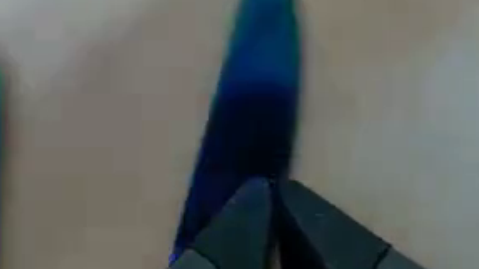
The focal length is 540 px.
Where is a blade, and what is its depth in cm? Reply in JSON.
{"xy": [249, 134], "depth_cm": 13.1}
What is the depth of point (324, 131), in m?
0.13
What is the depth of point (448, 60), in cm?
13.1
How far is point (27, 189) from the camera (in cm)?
13.6
